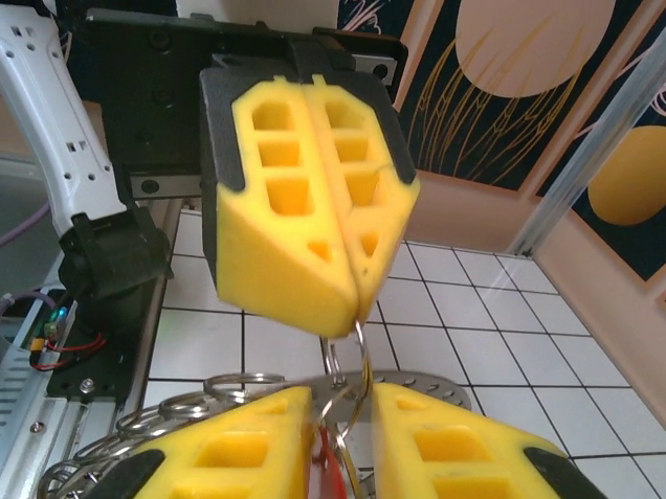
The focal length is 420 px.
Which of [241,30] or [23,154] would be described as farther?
[23,154]

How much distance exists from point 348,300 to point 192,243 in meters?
0.56

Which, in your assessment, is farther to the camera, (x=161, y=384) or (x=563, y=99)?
(x=563, y=99)

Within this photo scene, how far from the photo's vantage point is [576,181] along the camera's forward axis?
2.669ft

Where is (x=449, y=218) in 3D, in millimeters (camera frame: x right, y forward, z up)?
(239, 847, 64)

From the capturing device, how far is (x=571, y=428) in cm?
54.0

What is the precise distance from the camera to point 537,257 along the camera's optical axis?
2.971 feet

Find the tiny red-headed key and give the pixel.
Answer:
(327, 468)

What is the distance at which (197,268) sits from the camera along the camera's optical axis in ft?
1.87

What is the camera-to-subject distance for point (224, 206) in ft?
0.28

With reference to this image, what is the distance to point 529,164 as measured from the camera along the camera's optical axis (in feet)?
2.63

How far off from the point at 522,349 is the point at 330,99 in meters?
0.63

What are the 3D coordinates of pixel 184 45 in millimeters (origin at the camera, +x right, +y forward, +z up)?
(-40, 113, 56)

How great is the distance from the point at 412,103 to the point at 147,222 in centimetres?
47.7

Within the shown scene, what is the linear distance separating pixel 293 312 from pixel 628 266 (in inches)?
31.82

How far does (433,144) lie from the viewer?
0.74 m

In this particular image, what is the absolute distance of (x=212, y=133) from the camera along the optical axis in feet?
0.31
